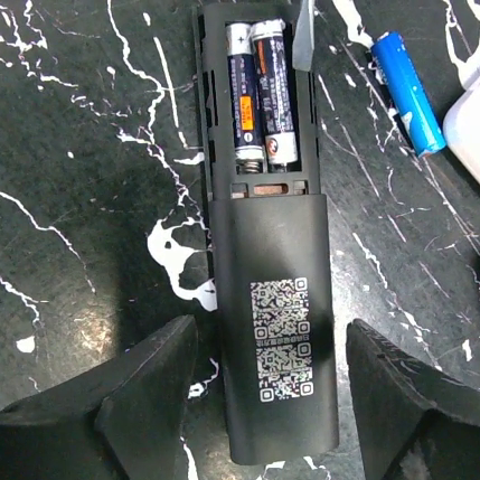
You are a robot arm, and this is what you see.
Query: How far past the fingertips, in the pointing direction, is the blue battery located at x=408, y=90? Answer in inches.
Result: 2.5
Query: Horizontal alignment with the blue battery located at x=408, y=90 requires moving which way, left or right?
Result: right
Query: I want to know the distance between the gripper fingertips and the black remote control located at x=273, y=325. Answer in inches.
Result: 0.3
